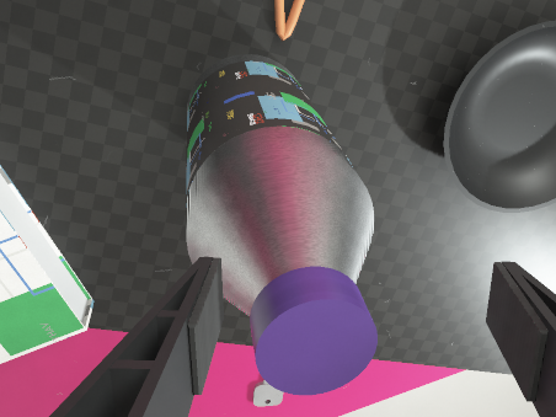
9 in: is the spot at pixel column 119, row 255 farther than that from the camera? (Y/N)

Y

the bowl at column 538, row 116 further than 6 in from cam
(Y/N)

Y

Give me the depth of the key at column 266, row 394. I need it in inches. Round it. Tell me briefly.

Around 15 in.

